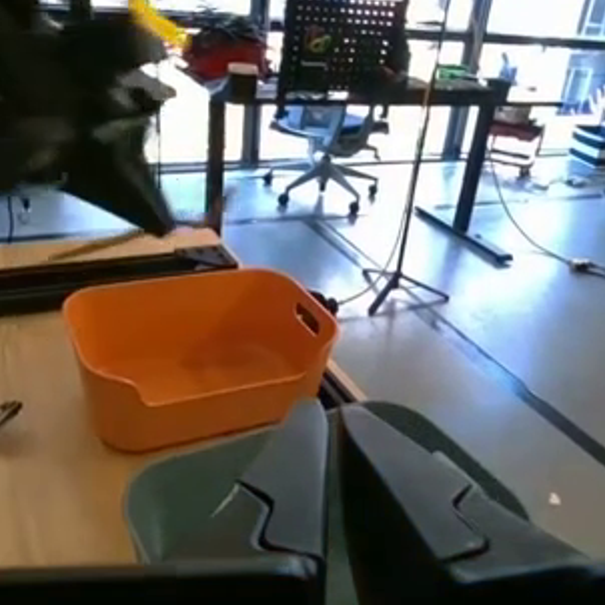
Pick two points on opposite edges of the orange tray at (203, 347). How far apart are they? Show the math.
Physical size ≈ 20.5 cm
Edge pixels: (83, 376), (338, 325)
Apparent size = √((338 − 83)² + (376 − 325)²) = 260 px
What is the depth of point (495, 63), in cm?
426.3
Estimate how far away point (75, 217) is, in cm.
300.4
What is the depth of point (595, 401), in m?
2.161
